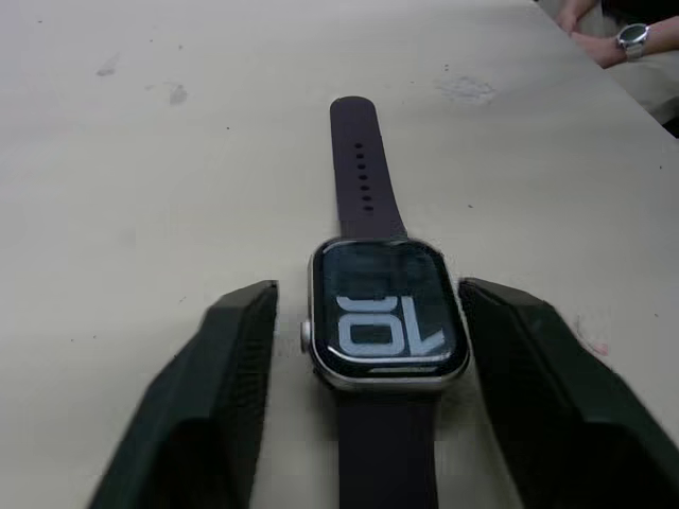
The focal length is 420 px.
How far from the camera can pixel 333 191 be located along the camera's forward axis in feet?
0.49

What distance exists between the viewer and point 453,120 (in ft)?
0.58

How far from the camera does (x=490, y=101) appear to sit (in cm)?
18.6

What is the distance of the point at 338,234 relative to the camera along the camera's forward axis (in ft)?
0.44

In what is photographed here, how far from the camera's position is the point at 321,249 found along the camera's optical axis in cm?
10.4

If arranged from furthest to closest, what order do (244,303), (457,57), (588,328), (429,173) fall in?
(457,57)
(429,173)
(588,328)
(244,303)

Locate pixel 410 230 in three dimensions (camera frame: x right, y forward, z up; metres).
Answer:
(0.023, 0.135, 0.008)

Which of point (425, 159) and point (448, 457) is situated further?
point (425, 159)

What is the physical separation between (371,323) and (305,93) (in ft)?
0.46

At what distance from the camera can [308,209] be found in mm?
143

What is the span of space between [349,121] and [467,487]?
13.8cm

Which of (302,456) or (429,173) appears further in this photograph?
(429,173)

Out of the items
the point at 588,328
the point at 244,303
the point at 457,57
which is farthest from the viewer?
the point at 457,57

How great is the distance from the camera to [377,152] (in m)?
0.16

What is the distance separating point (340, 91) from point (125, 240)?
0.12 metres

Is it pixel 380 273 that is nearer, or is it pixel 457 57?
pixel 380 273

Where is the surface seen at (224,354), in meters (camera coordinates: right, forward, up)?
(-0.018, 0.065, -0.016)

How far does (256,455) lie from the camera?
3.00 inches

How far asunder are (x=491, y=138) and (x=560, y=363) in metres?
0.13

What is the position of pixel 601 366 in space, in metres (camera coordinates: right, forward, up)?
(0.039, 0.061, -0.017)

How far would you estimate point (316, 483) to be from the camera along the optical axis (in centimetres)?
8.9

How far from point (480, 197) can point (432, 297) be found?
2.53 inches

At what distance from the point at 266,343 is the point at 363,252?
0.03 metres
